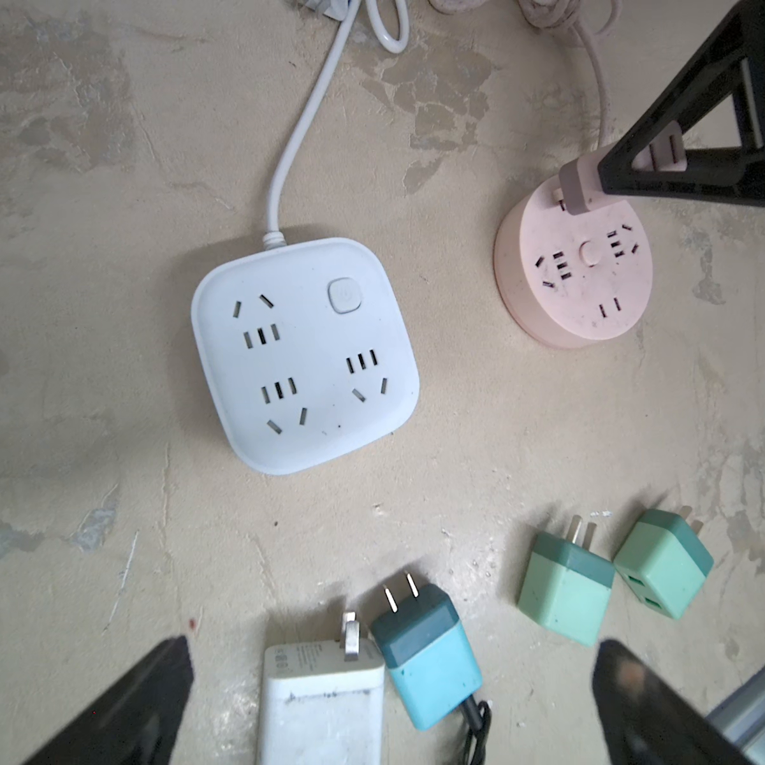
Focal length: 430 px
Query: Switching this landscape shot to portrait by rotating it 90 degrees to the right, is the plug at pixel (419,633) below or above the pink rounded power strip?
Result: above
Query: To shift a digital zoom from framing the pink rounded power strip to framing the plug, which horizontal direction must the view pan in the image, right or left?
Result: left
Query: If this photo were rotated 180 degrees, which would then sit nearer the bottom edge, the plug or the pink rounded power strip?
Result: the pink rounded power strip
